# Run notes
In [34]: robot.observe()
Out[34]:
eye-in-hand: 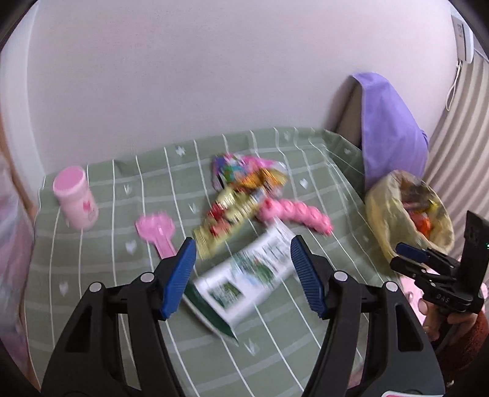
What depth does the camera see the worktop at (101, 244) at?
7.0 inches
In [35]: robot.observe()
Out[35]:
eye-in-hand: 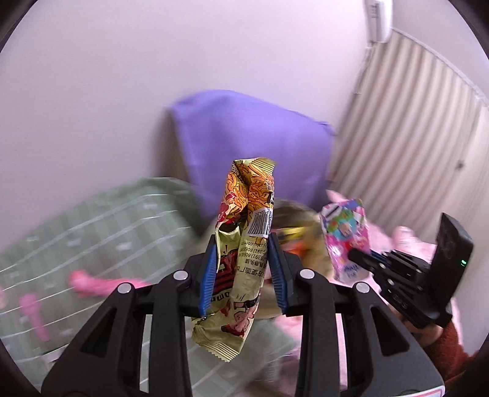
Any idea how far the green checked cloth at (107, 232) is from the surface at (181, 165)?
8.0 inches
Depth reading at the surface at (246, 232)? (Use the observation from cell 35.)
4.5 inches
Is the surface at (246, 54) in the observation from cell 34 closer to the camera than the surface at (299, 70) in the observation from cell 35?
yes
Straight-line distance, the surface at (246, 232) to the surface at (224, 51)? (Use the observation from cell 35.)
15.3 inches
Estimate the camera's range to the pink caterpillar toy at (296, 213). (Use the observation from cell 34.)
11.1 inches
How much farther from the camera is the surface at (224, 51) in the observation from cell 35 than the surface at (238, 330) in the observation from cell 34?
6.0 inches
